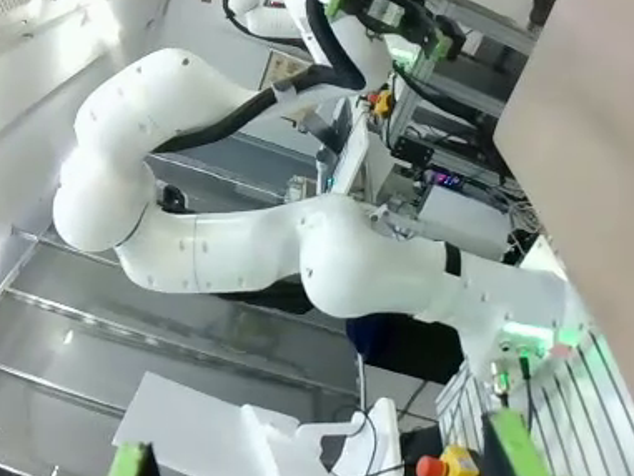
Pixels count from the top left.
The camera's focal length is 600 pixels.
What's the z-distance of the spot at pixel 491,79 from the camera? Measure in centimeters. Its depth is about 247.9 centimeters.
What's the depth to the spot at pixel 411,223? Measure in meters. I'd say 2.411 meters.
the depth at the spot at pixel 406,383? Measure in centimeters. It's 311.5 centimeters away.
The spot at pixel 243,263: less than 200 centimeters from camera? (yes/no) yes
